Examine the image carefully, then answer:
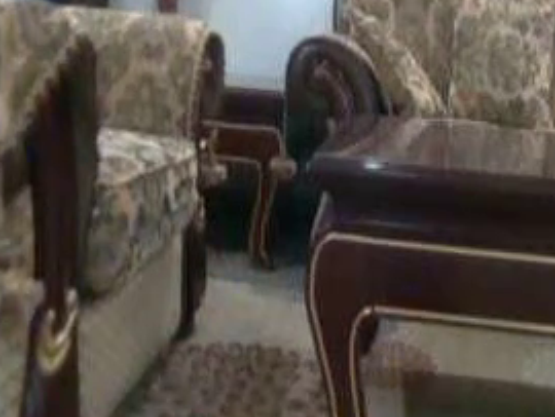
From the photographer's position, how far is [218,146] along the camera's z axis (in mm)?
2387

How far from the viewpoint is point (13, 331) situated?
1.060m

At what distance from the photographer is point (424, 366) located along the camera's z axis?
180.2 centimetres

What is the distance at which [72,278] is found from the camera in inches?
45.01

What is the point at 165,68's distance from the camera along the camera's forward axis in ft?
5.792

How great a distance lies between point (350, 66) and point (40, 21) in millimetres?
1405

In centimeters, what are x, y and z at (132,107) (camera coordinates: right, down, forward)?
(-36.8, -19.8, 175.7)

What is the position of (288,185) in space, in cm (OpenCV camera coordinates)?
(4.6, -6.3, 231.0)

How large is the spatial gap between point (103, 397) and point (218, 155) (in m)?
1.125

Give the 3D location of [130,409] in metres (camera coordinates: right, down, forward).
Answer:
(-0.329, 0.341, 1.541)

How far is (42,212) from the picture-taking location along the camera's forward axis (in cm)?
106.4

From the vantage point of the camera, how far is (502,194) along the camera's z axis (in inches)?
42.11

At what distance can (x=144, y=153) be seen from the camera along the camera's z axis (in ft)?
4.770

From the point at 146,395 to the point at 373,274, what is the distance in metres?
0.696

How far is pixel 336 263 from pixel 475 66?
162.3 cm

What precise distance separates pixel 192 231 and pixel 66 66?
88.7cm

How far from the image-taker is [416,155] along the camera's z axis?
48.02 inches
